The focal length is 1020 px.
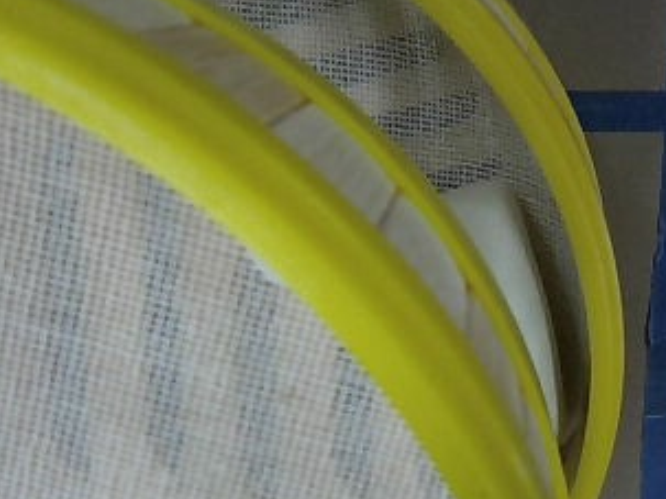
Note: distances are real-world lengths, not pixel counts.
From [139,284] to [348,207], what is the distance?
0.075 metres

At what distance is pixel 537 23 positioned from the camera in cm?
24.0

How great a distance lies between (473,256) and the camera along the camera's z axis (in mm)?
153

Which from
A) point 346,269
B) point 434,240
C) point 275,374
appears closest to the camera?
point 346,269

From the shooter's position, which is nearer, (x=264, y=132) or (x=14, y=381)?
(x=264, y=132)

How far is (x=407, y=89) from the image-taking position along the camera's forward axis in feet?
0.741

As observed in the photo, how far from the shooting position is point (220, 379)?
184 mm

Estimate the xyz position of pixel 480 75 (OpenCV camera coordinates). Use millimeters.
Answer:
(32, -38, 223)

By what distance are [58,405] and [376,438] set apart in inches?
2.37

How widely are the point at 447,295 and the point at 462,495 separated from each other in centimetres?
2.4

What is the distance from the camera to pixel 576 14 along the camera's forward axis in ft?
0.781

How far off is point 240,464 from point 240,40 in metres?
0.080

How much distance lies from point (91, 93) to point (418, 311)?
40 millimetres

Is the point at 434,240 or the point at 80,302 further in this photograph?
the point at 80,302

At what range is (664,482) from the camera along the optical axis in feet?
0.900

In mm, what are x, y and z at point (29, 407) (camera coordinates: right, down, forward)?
(-54, 29, 193)

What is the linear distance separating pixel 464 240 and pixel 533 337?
0.275 ft

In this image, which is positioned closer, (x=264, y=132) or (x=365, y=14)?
(x=264, y=132)

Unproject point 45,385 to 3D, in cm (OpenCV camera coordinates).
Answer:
(-5.1, 2.5, 19.1)

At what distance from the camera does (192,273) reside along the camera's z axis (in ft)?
0.574

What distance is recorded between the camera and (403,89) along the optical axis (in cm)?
22.6

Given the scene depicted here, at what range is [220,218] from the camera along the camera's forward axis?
0.361ft

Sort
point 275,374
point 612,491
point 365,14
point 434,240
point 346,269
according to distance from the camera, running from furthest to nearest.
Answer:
point 612,491 → point 365,14 → point 275,374 → point 434,240 → point 346,269
